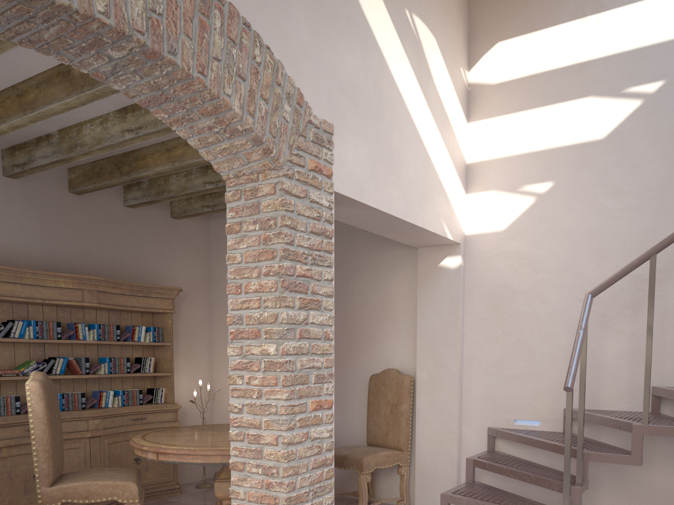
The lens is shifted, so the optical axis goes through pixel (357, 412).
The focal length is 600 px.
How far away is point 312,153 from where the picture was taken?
307cm

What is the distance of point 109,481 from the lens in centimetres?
374

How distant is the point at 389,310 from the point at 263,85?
270 centimetres

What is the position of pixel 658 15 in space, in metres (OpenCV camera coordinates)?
(2.02, -2.66, 4.01)

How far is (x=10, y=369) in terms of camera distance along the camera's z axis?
465 centimetres

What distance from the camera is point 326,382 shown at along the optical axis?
328 centimetres

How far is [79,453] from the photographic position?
4.89m

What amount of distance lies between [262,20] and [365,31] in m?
0.96

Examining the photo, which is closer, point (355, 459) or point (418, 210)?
point (418, 210)

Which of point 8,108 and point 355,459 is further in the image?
point 355,459

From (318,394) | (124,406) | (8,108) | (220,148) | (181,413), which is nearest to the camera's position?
(220,148)

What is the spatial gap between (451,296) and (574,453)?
69.3 inches

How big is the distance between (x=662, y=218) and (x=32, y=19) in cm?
380

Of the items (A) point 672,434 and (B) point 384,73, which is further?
(B) point 384,73

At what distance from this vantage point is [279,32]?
283cm

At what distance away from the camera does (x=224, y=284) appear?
631 cm

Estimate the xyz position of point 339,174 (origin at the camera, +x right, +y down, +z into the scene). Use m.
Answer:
(-0.10, -1.32, 3.31)

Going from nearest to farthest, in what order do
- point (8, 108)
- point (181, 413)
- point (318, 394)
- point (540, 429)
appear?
point (318, 394), point (8, 108), point (540, 429), point (181, 413)

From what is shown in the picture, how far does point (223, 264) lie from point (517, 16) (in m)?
3.48

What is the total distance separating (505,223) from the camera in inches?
184

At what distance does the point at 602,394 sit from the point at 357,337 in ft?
7.16

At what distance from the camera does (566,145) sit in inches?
173

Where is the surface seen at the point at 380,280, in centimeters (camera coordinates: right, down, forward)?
(20, -117, 530)
